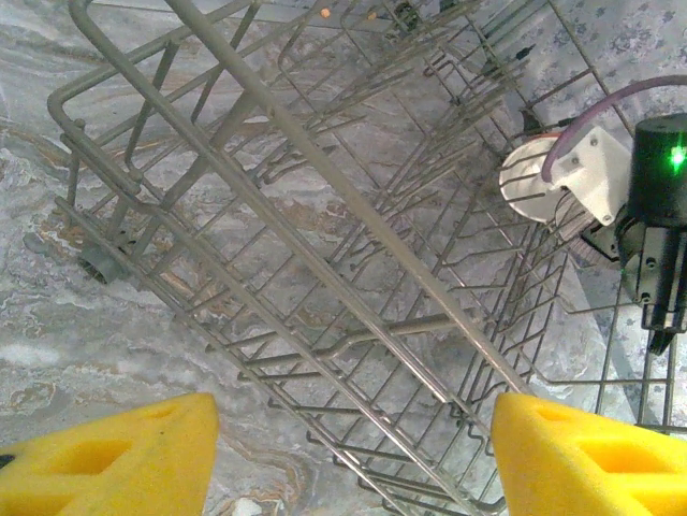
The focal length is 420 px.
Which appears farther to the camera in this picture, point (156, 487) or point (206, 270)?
point (206, 270)

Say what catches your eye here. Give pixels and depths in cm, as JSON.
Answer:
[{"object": "pale round bowl underside", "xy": [531, 177], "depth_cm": 42.7}, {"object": "top rail", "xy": [322, 161], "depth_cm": 11.4}]

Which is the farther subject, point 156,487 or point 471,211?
point 471,211

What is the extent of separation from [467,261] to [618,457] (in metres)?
0.455

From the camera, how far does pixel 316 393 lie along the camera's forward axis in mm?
356

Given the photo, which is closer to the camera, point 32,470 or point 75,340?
point 32,470

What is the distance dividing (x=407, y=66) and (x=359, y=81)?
97 mm

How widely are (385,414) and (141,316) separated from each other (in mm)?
226

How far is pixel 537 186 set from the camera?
43.1 cm

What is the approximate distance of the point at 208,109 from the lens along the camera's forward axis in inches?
14.66

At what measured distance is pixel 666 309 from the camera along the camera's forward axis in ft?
0.925

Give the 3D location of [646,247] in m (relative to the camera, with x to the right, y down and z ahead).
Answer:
(0.198, -0.007, 0.276)

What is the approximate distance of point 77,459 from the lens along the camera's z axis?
0.069m

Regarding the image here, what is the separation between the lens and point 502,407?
0.087m

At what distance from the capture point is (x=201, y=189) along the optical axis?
34.6 centimetres

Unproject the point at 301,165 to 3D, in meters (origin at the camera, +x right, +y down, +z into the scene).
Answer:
(-0.046, -0.090, 0.405)

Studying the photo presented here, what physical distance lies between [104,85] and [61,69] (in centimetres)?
2.9

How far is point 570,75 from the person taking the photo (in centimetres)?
66.2
